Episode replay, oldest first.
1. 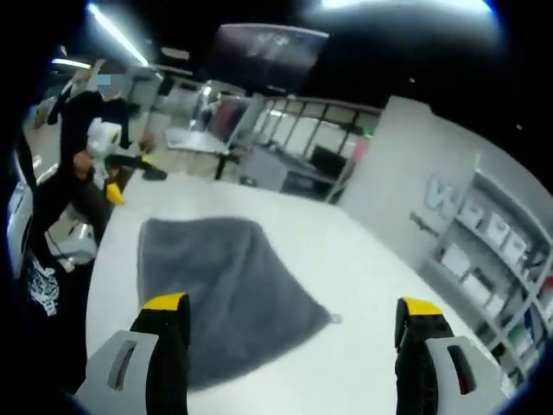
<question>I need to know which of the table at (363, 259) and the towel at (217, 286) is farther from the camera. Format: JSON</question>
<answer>{"answer": "table"}</answer>
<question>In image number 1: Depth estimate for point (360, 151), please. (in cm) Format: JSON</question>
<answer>{"answer_cm": 275.4}</answer>
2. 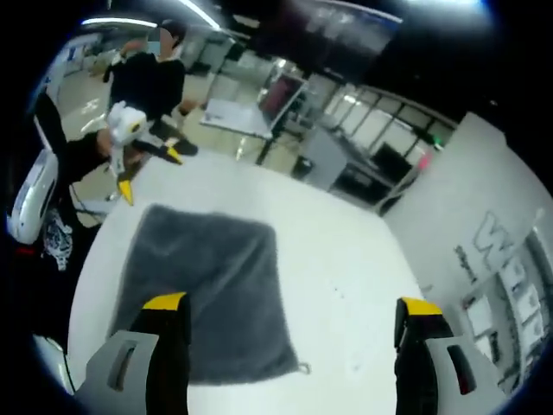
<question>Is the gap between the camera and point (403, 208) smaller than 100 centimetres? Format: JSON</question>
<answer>{"answer": false}</answer>
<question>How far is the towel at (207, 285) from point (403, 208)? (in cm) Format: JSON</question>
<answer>{"answer_cm": 285.5}</answer>
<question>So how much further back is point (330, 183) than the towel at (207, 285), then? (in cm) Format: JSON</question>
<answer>{"answer_cm": 208.7}</answer>
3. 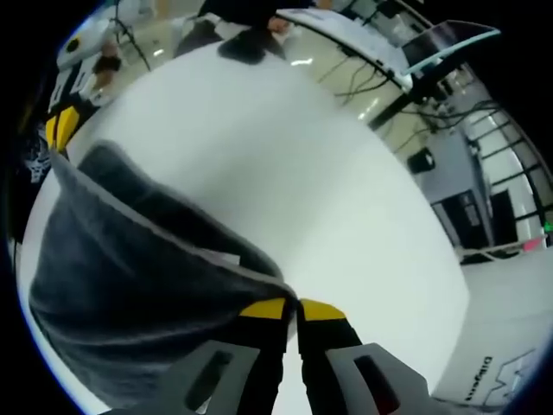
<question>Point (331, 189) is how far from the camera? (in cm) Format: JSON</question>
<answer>{"answer_cm": 24.2}</answer>
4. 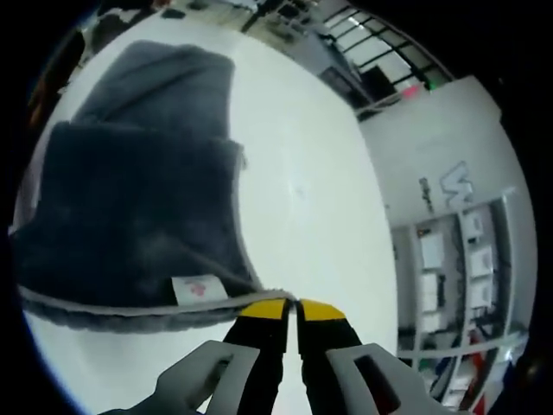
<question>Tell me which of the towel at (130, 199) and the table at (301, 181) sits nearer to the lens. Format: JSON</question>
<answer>{"answer": "towel"}</answer>
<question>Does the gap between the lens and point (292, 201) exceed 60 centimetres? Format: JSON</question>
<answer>{"answer": false}</answer>
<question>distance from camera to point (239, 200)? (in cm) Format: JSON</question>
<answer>{"answer_cm": 29.9}</answer>
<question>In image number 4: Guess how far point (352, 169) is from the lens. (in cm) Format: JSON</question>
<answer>{"answer_cm": 64.0}</answer>
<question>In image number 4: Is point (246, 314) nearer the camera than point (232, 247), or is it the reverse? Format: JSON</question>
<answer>{"answer": "point (246, 314)"}</answer>
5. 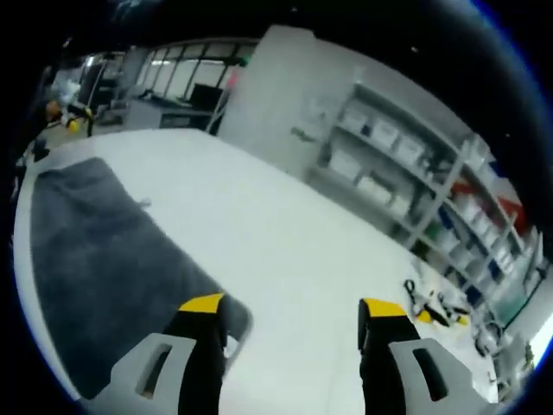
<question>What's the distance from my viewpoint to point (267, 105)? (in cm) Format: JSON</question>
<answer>{"answer_cm": 244.1}</answer>
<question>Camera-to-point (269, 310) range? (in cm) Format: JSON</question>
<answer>{"answer_cm": 28.7}</answer>
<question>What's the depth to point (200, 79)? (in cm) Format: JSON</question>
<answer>{"answer_cm": 311.8}</answer>
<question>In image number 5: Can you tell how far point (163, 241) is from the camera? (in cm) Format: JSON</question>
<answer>{"answer_cm": 29.0}</answer>
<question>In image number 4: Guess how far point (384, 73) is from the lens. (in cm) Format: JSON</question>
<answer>{"answer_cm": 260.0}</answer>
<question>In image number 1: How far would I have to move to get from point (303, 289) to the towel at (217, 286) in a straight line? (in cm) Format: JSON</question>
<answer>{"answer_cm": 18.9}</answer>
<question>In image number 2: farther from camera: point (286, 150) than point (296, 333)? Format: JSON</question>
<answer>{"answer": true}</answer>
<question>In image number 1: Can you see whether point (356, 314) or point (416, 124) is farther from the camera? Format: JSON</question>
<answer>{"answer": "point (416, 124)"}</answer>
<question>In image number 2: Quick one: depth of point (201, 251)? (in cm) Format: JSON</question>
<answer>{"answer_cm": 33.6}</answer>
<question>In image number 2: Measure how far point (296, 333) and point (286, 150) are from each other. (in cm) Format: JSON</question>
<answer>{"answer_cm": 330.3}</answer>
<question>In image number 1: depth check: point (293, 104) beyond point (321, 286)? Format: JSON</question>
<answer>{"answer": true}</answer>
